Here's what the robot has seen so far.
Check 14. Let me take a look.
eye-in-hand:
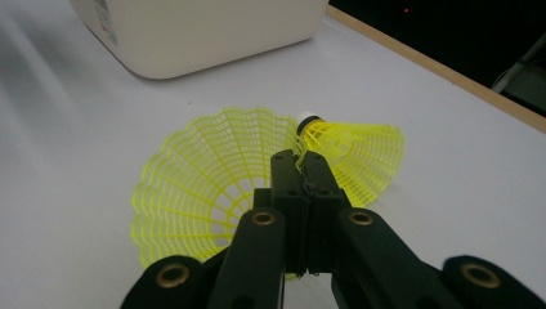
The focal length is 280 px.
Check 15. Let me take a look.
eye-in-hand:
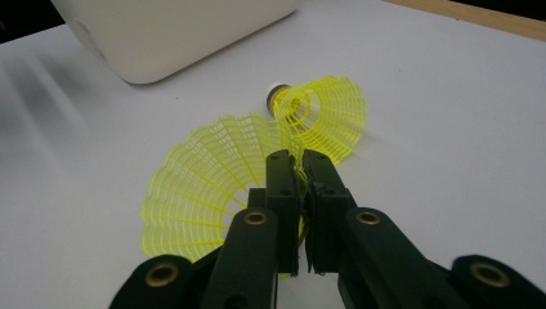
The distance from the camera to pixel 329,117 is 206 mm.
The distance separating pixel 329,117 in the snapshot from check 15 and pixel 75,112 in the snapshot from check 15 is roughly 230 mm.
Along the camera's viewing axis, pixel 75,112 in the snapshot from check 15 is 257 mm out.
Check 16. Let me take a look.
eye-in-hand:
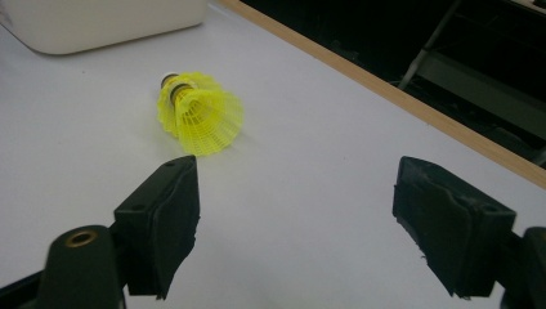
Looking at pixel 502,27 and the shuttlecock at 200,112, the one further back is pixel 502,27.
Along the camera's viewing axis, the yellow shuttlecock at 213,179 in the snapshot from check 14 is 174 mm out.
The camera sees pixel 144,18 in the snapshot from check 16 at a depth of 350 mm.
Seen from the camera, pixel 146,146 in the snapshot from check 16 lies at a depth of 253 mm.
